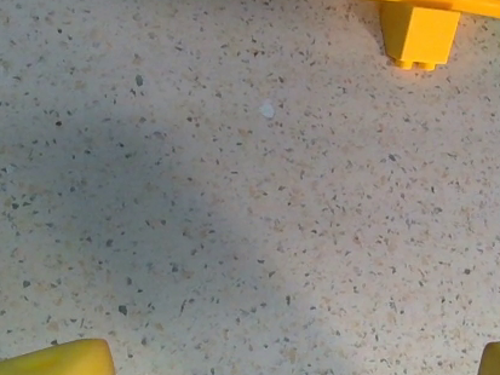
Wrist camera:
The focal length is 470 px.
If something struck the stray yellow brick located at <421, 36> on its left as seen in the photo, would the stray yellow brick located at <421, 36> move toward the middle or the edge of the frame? the edge
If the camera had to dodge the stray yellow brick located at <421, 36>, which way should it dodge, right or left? left
